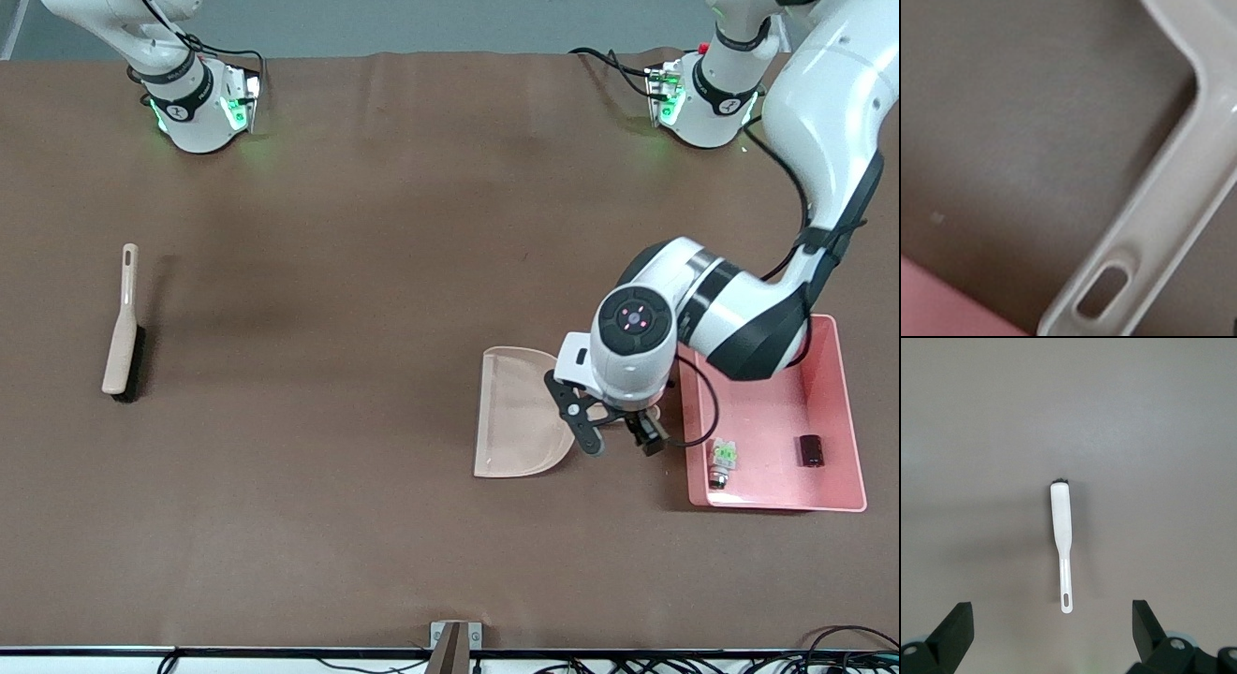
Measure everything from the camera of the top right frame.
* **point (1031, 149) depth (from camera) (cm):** 32
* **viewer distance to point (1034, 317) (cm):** 36
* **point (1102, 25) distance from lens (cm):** 29
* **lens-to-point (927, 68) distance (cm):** 31
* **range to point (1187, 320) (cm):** 34
